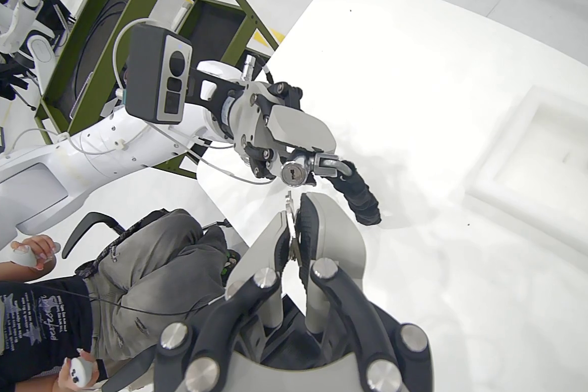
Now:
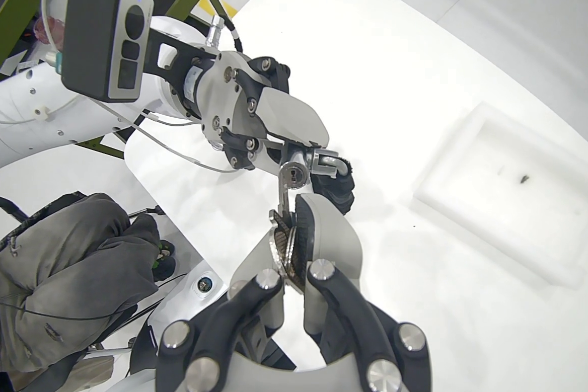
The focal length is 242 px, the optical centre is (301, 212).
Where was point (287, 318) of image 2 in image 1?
hidden
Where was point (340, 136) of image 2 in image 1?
[383, 139]
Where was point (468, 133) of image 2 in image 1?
[521, 120]
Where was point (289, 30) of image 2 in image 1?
[330, 47]
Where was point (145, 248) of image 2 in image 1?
[215, 254]
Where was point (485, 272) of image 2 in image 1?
[556, 272]
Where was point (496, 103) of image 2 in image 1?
[553, 86]
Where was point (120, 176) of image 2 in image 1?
[196, 195]
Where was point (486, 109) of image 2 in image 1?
[539, 93]
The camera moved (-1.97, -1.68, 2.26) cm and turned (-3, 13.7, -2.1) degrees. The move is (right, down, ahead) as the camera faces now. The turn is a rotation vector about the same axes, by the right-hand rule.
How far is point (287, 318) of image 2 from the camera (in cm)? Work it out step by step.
In image 1: hidden, so can't triangulate
Depth ≈ 41.9 cm
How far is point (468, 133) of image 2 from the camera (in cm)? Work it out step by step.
In image 1: (521, 120)
Lens distortion: too large to triangulate
Depth ≈ 33.9 cm
